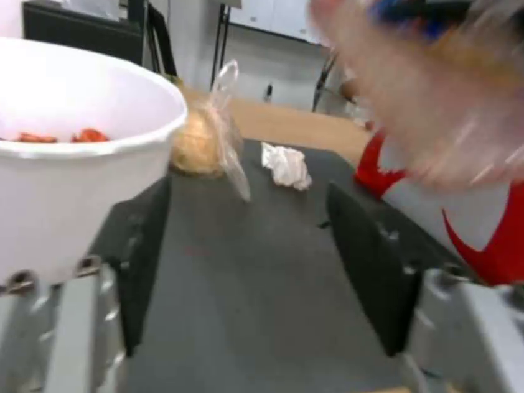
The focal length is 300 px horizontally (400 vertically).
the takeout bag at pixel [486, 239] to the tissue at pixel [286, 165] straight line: 0.236 m.
